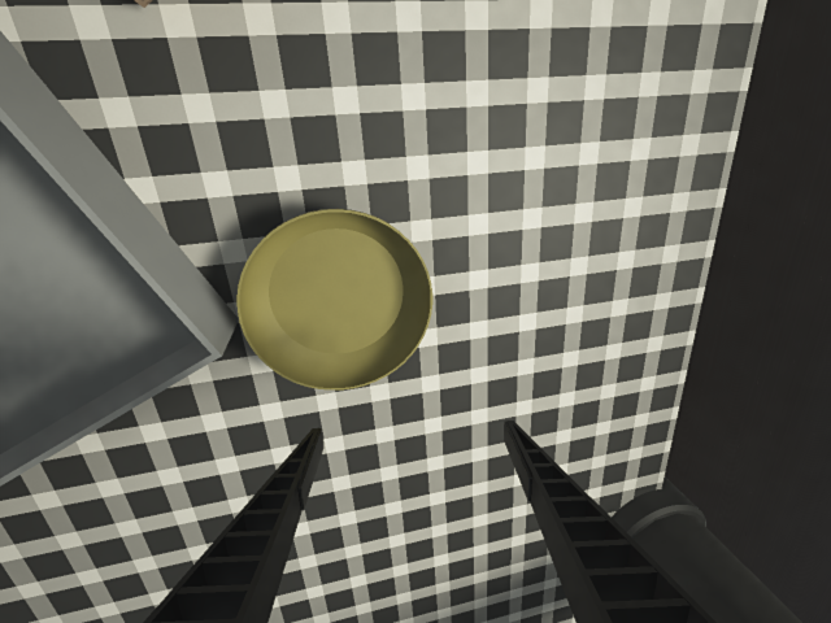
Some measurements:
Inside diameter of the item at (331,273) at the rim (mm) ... 92
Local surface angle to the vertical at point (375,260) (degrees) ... 90
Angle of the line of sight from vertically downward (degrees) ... 25
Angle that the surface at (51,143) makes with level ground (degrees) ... 90
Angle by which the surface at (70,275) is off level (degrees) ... 0
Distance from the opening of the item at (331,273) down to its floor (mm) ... 19
